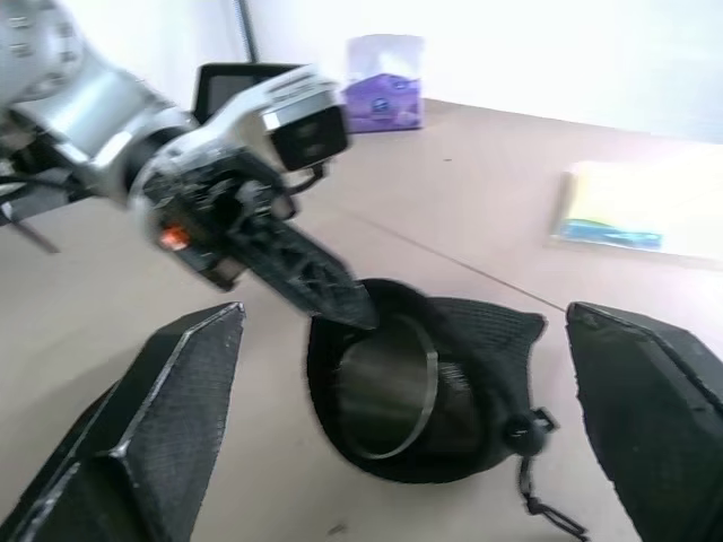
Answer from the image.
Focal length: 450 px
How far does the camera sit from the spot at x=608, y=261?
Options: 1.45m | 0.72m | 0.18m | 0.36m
0.36m

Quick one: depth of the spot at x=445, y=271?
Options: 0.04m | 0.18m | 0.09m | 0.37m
0.37m

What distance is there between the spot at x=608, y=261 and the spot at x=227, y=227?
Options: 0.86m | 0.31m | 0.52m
0.31m

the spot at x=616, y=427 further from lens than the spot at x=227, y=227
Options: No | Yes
No

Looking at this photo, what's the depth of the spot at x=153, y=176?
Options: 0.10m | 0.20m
0.20m

